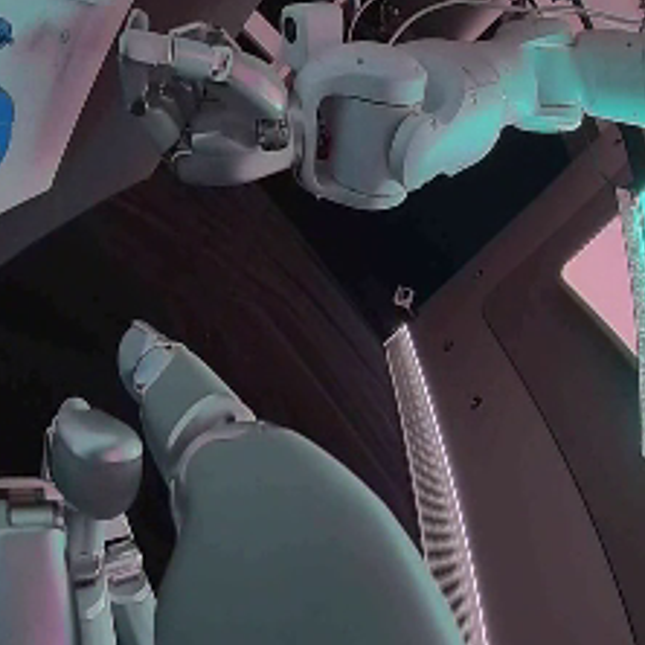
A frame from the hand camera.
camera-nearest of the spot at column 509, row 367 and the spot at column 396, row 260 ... the spot at column 509, row 367
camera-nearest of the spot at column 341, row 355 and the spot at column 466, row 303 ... the spot at column 341, row 355
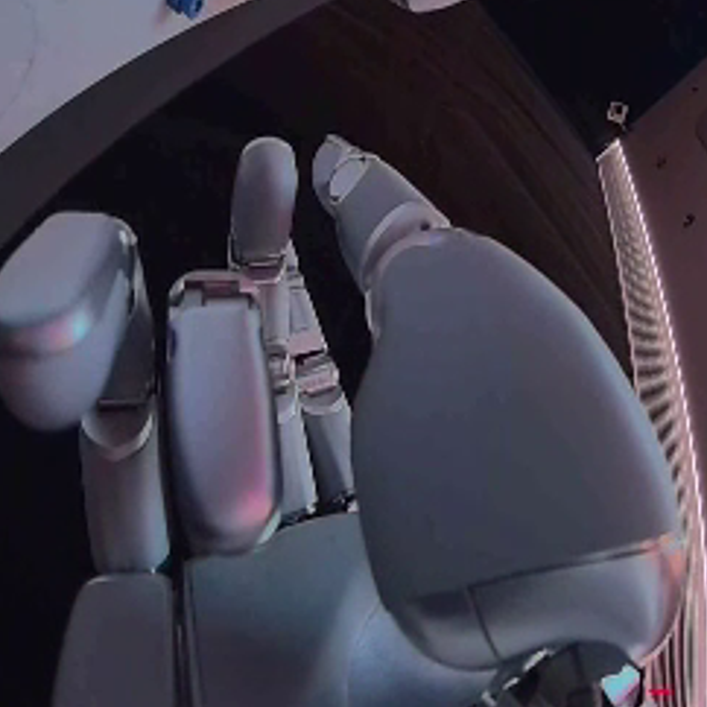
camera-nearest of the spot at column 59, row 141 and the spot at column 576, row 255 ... the spot at column 59, row 141
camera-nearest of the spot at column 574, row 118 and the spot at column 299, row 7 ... the spot at column 299, row 7
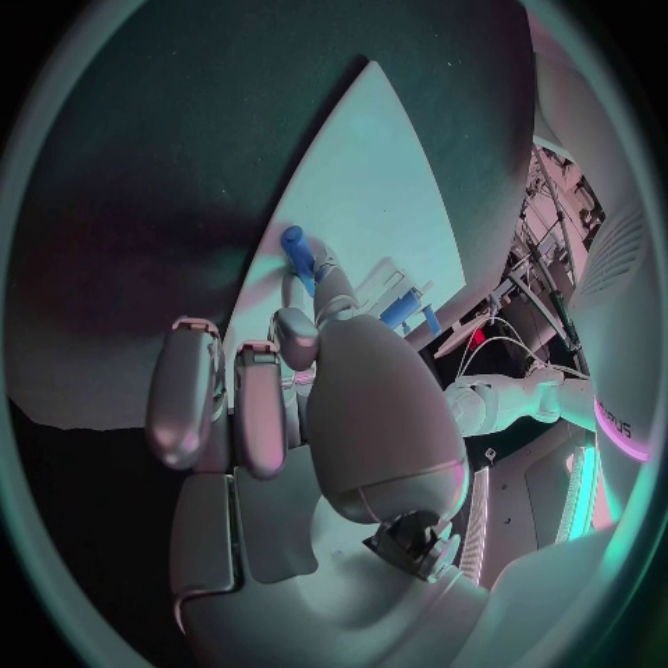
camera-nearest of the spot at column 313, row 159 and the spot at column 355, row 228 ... the spot at column 313, row 159
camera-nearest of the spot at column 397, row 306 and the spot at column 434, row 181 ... the spot at column 434, row 181
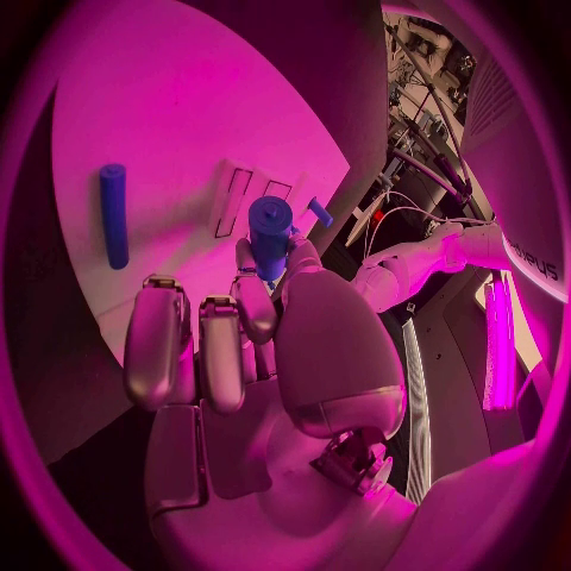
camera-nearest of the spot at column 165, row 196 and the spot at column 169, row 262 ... the spot at column 165, row 196
